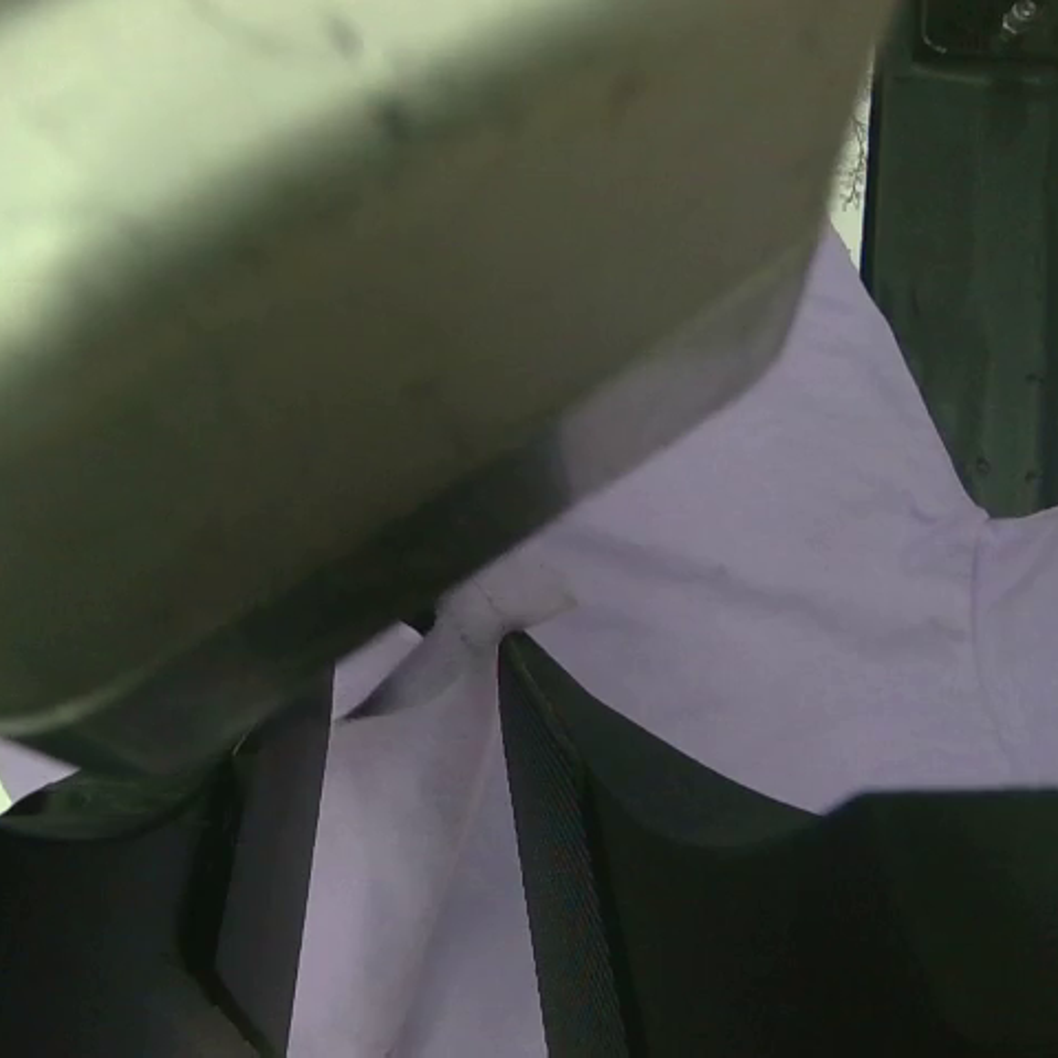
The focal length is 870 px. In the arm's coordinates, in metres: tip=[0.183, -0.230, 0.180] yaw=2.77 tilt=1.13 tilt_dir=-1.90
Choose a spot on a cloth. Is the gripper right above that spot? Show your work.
Cloth: pixel (790, 596)
Spot straight below the gripper: (447, 700)
Gap right in the image ≈ 0.122 m
Gap up in the image ≈ 0.037 m
Image right, in the arm's axes = (cos(yaw), sin(yaw)) = (cos(2.77), sin(2.77)) = (-0.932, 0.363)
Image up, in the arm's axes = (-sin(yaw), cos(yaw)) = (-0.363, -0.932)
Move = gap right · image right + gap up · image up = 0.122 · (-0.932, 0.363) + 0.037 · (-0.363, -0.932) = (-0.127, 0.010) m
Target = tip + move = (0.183, -0.230) + (-0.127, 0.010) = (0.056, -0.220) m
Length of the move = √((-0.127)² + 0.010²) = 0.127 m
Lined up (within 0.02 m)? 0.127 ≥ 0.02, so no
